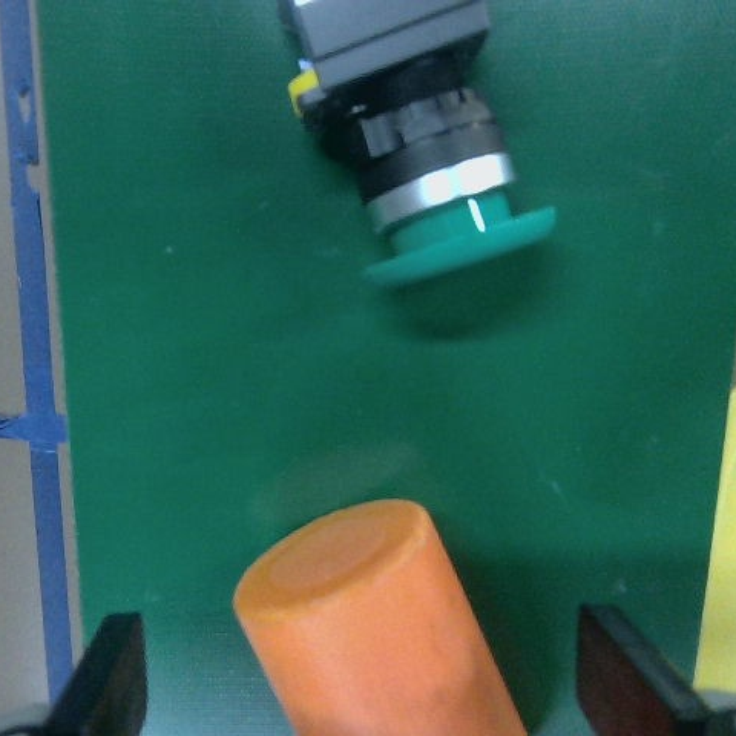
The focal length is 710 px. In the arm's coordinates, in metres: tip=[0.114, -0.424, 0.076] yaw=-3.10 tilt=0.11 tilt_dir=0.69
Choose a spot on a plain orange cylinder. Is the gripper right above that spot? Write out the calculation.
Plain orange cylinder: at (371, 614)
Spot straight below the gripper: (357, 629)
Gap right in the image ~ 0.003 m
Gap up in the image ~ 0.019 m
Image right, in the arm's axes = (cos(yaw), sin(yaw)) = (cos(-3.10), sin(-3.10)) = (-0.999, -0.042)
Image up, in the arm's axes = (-sin(yaw), cos(yaw)) = (0.042, -0.999)
Move = gap right * image right + gap up * image up = 0.003 * (-0.999, -0.042) + 0.019 * (0.042, -0.999) = (-0.002, -0.019) m
Target = tip + move = (0.114, -0.424) + (-0.002, -0.019) = (0.112, -0.443) m
Length of the move = sqrt((-0.002)**2 + (-0.019)**2) = 0.019 m
Lined up (within 0.02 m)? 0.019 < 0.02, so yes
